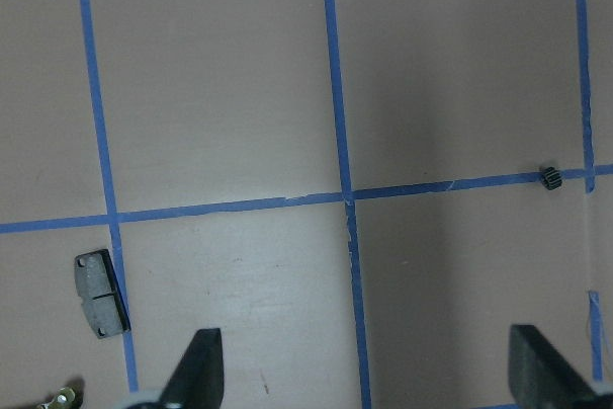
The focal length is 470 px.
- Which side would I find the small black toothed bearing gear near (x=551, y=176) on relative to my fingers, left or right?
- Right.
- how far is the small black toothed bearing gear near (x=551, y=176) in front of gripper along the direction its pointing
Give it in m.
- Approx. 0.311m.
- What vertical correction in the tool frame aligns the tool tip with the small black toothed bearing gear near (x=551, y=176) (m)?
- Up by 0.014m.
